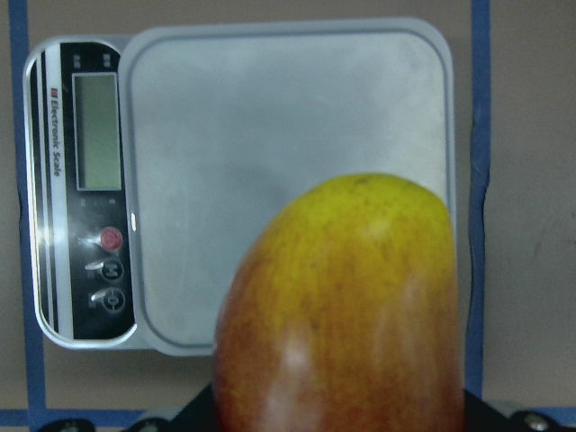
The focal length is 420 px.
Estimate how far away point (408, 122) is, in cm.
18.2
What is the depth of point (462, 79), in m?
0.216
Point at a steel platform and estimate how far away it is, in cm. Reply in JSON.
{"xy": [270, 143], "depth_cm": 18.1}
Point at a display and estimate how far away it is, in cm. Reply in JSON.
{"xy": [94, 130], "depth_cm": 19.4}
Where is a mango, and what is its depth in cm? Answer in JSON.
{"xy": [346, 314], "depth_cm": 10.2}
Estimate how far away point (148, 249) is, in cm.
18.6
